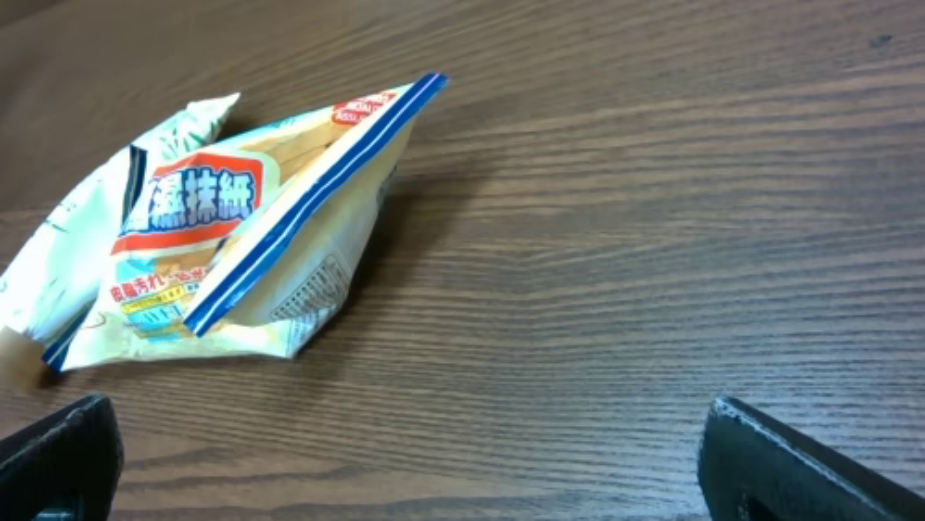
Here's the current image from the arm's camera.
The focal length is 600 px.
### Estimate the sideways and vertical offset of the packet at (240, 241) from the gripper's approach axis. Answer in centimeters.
left 6.3, down 3.4

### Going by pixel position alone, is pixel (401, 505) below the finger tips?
yes

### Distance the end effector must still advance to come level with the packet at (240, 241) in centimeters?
12.9

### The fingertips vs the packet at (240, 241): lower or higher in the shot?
lower

